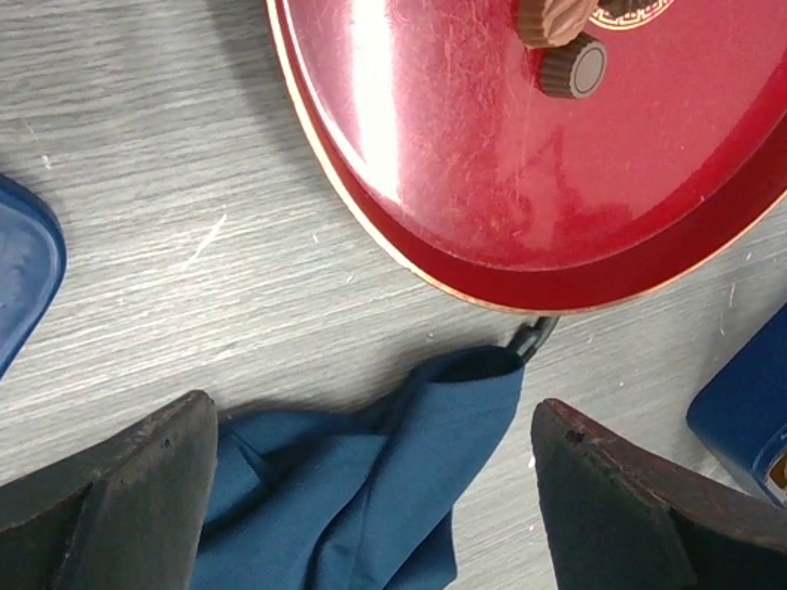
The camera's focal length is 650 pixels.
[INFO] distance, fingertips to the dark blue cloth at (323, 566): 17.4 centimeters
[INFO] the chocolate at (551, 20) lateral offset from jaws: 6.2 centimeters right
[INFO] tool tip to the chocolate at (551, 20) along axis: 14.4 centimeters
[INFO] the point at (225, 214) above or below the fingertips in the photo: above
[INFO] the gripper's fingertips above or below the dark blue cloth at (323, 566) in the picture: above
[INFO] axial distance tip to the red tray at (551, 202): 14.2 centimeters
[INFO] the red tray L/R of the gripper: right
